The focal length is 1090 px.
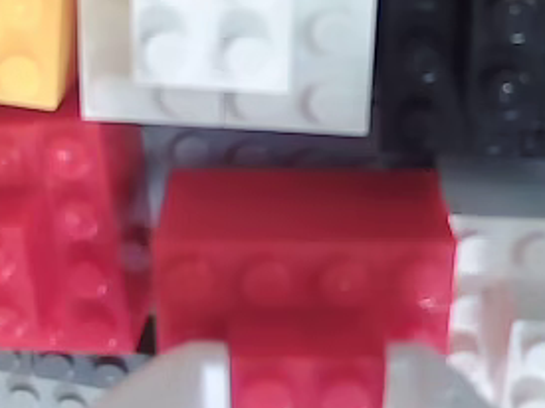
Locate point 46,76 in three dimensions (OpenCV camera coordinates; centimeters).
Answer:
(-2.4, -1.3, 11.1)

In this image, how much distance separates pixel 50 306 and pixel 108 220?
0.013 m

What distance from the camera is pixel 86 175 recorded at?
0.383 ft

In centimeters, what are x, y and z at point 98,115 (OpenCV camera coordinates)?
(-1.8, -0.9, 11.3)

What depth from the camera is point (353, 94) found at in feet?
0.358

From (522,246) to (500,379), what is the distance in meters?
0.014

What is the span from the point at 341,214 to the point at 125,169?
0.027 m

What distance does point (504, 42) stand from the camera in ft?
0.316

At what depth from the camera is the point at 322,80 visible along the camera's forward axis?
109 mm

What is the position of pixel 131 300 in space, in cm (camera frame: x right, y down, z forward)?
(-1.7, 1.1, 12.7)

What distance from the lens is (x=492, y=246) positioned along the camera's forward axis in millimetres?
113

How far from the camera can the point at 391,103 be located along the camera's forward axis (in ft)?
0.361

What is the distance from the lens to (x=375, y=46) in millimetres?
109

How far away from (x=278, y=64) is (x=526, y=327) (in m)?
0.037

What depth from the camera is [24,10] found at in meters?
0.107

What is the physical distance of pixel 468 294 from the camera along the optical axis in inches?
4.48
